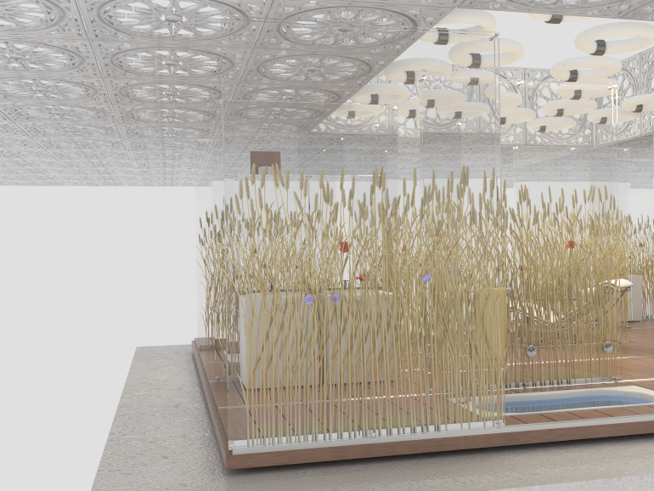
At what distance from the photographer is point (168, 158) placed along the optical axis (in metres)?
12.7

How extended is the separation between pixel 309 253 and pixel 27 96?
447cm

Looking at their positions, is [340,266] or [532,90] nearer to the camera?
[340,266]

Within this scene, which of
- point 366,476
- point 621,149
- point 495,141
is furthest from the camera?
point 621,149

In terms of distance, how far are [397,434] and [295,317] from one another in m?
1.00

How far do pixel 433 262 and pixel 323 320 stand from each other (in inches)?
31.7

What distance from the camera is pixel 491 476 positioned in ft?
14.4

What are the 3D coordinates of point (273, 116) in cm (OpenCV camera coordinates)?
(-32, -78, 461)

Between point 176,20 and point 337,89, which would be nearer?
point 337,89

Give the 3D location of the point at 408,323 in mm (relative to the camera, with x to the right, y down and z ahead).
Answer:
(522, 495, 4774)

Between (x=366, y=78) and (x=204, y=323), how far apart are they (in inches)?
213

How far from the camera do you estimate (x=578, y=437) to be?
5034mm

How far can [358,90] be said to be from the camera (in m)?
4.73

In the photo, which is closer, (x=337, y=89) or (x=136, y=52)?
(x=337, y=89)

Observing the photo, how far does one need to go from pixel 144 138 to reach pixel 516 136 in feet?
19.3

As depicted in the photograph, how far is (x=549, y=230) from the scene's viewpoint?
6354 millimetres

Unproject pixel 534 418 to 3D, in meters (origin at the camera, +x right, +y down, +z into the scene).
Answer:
(1.44, 1.20, 5.17)

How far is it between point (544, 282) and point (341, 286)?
2409 mm

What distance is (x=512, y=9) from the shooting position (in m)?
5.05

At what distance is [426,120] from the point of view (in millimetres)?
4818

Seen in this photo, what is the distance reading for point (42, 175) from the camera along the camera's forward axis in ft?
49.6

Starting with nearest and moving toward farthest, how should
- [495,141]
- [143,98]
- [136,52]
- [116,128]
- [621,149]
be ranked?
[495,141], [136,52], [143,98], [116,128], [621,149]

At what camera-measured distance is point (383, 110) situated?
4758 mm
